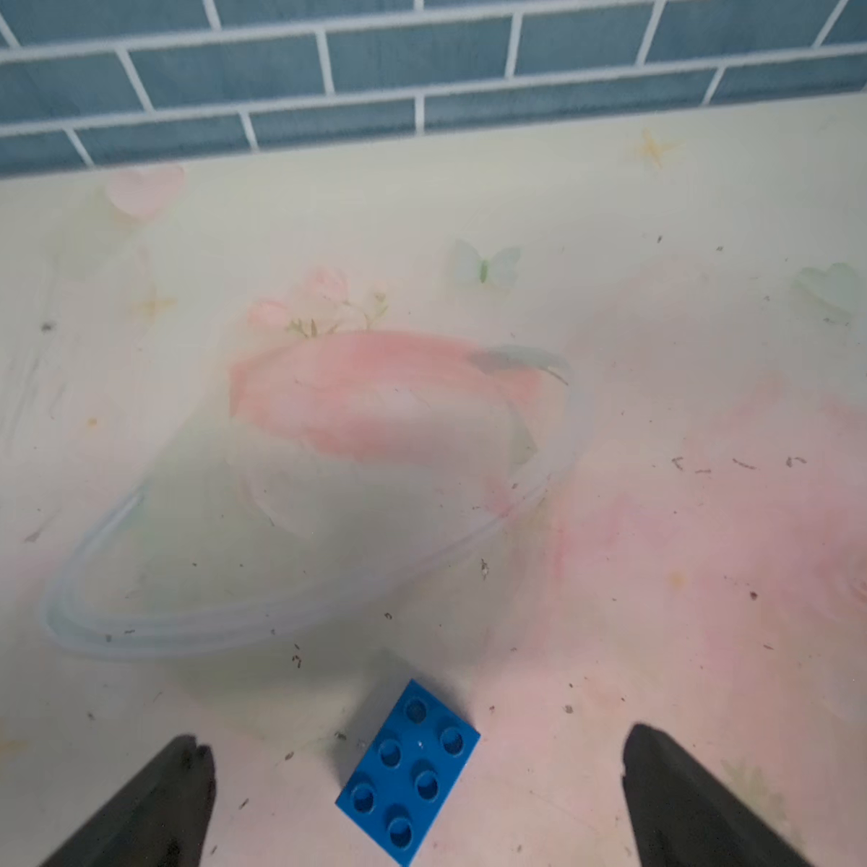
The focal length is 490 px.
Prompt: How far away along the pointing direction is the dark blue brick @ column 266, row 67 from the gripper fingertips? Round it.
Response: 0.32 meters

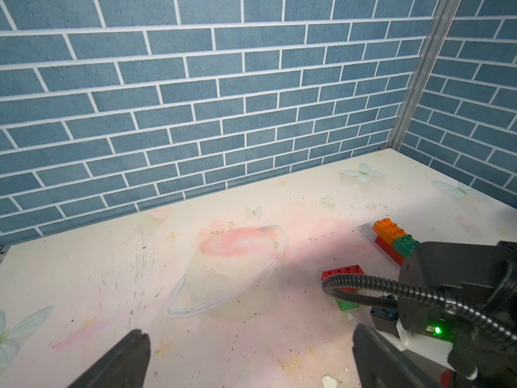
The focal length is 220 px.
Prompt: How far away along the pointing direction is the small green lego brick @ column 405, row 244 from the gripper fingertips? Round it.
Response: 0.25 meters

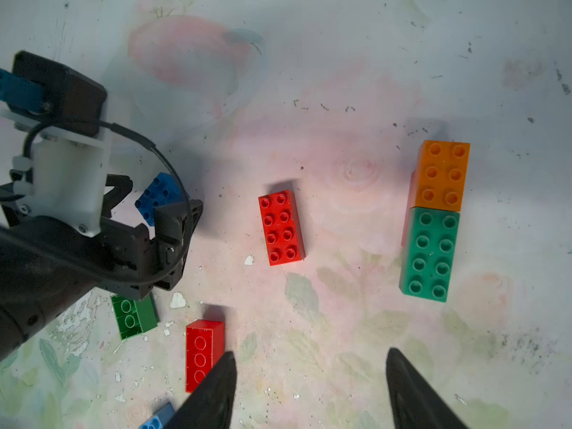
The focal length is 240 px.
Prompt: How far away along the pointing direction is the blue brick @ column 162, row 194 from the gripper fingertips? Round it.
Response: 0.18 meters

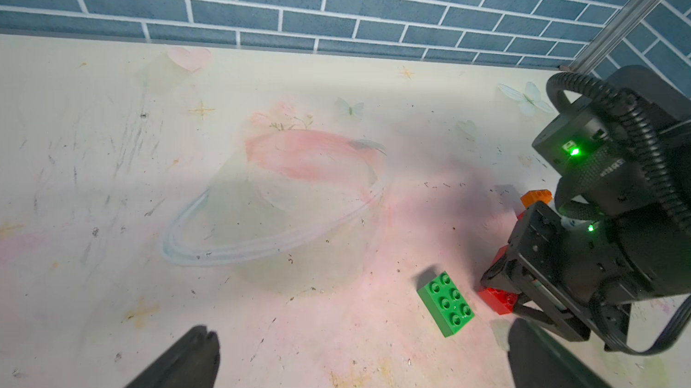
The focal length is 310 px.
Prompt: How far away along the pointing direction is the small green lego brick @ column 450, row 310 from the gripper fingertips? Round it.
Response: 0.14 meters

